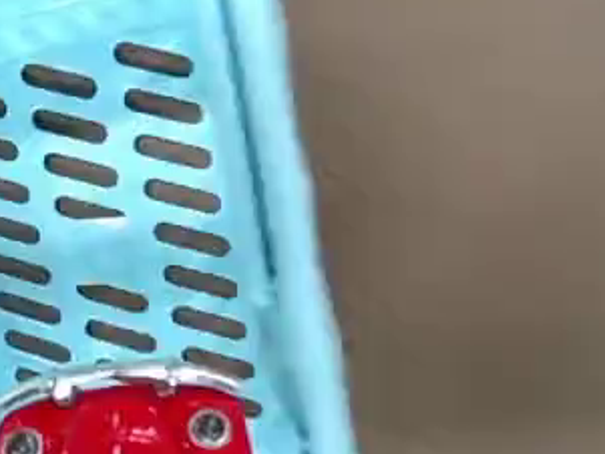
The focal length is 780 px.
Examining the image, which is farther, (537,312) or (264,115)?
(537,312)

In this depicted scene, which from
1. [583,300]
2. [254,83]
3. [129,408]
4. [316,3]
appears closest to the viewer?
[129,408]

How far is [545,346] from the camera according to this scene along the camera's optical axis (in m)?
0.373

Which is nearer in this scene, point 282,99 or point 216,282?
point 282,99

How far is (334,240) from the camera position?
366 mm

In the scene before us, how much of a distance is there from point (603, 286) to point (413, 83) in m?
0.123

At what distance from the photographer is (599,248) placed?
362 millimetres

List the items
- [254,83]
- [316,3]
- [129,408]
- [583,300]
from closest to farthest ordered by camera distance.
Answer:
[129,408] → [254,83] → [316,3] → [583,300]

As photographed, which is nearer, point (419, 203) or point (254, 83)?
point (254, 83)

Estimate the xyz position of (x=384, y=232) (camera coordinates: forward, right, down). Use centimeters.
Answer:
(36.4, 3.6, 0.3)

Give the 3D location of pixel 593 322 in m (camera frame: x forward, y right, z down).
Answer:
(0.369, 0.129, 0.043)

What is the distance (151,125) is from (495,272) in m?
0.170

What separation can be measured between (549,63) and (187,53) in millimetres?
154

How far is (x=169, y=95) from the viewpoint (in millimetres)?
358

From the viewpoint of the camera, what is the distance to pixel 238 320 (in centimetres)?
38.2

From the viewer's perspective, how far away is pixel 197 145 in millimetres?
363

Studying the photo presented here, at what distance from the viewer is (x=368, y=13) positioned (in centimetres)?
34.5

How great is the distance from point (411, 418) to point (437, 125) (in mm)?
140

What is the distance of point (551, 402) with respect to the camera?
1.243ft

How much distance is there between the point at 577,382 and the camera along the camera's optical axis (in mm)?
376

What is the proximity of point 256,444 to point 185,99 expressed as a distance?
157 millimetres

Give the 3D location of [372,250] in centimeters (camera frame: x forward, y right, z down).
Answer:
(36.7, 3.1, 1.1)

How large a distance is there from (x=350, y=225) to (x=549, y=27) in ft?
0.382
